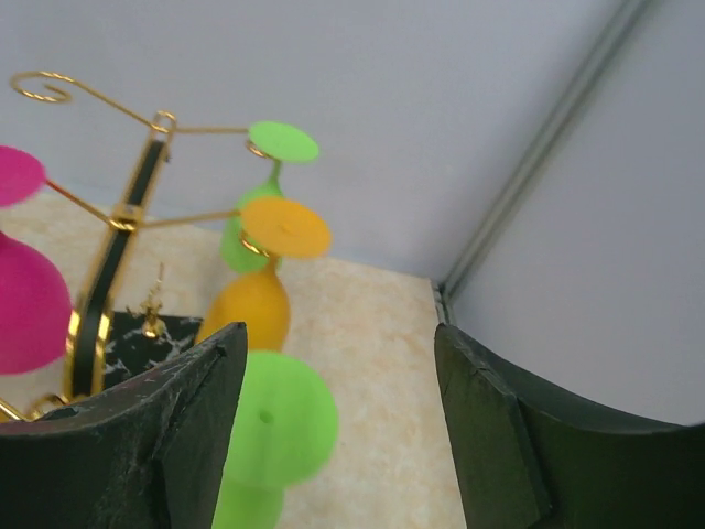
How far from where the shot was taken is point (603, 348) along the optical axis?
1.573ft

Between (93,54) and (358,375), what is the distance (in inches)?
22.35

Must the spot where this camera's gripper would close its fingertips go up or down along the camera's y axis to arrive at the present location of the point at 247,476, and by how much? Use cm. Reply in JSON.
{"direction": "down", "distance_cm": 7.7}

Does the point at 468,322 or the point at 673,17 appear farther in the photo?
the point at 468,322

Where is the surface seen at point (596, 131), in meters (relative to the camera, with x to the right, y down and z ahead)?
(0.324, -0.181, 0.567)

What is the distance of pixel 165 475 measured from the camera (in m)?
0.080

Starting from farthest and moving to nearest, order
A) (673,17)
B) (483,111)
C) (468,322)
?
(468,322) → (483,111) → (673,17)

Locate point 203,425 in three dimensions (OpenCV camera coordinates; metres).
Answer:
(-0.035, 0.037, 0.101)

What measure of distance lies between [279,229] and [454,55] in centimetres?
40.6

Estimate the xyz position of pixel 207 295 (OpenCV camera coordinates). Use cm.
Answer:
(-20.9, 4.0, 62.4)

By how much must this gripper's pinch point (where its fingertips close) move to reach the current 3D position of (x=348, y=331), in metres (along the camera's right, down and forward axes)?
(-0.002, 0.076, 0.510)

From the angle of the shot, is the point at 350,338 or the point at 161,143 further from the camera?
the point at 350,338

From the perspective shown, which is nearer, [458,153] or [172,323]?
[172,323]

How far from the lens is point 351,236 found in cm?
79.0

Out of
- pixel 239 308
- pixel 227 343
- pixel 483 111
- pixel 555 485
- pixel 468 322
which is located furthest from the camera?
pixel 468 322

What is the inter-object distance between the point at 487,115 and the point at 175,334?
21.01 inches

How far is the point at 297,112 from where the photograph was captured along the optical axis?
2.077 feet

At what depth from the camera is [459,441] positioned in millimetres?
117

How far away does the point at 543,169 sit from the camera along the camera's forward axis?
25.83 inches

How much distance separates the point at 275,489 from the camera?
0.210 m

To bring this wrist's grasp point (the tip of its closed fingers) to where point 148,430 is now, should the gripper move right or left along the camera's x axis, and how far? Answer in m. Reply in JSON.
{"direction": "left", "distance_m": 0.031}

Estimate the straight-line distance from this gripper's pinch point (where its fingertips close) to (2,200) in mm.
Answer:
245

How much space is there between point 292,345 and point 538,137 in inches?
19.01

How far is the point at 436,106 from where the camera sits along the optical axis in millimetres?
628

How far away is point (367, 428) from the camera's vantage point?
0.553 meters

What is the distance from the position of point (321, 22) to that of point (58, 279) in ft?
1.423

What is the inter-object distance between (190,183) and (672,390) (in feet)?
2.282
